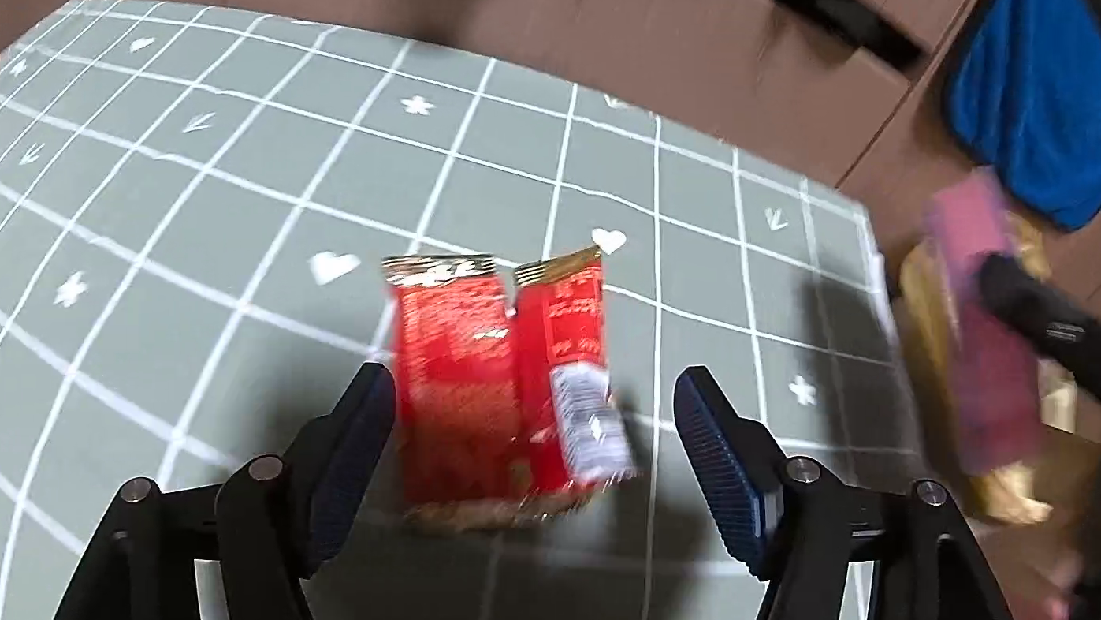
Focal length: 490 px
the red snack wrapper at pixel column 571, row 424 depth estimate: 5 in.
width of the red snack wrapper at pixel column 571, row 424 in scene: 1 in.
